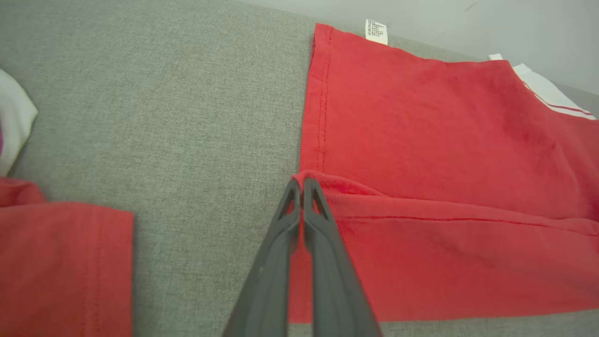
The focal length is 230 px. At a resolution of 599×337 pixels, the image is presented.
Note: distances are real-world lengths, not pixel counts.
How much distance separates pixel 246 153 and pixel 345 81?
4.27 inches

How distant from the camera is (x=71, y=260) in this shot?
9.8cm

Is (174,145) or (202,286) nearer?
(202,286)

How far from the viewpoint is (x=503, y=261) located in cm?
14.5

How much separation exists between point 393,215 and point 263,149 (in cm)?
9.3

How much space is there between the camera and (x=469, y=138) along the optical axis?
19.7 centimetres

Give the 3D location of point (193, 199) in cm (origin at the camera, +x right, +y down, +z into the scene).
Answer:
(-6.3, 2.2, 13.5)

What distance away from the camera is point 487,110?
0.710 ft

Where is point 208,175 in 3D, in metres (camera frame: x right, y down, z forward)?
(-0.056, 0.008, 0.142)

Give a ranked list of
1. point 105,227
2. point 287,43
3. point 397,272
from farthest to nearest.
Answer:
point 287,43 > point 397,272 > point 105,227

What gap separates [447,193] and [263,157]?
14.0 cm

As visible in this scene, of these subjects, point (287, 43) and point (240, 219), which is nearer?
point (240, 219)

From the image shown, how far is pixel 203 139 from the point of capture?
15.3 cm

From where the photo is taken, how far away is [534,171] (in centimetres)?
19.5

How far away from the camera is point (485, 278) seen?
0.472ft

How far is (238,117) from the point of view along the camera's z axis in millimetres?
164

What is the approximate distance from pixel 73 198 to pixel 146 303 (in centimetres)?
7.4

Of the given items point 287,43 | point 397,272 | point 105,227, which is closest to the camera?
point 105,227

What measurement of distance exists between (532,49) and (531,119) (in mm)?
371

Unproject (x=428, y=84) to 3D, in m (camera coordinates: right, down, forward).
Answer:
(0.125, -0.075, 0.216)

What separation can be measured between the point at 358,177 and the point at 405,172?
40 millimetres

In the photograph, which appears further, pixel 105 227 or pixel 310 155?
pixel 310 155

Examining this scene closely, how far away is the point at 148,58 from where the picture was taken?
0.591 feet
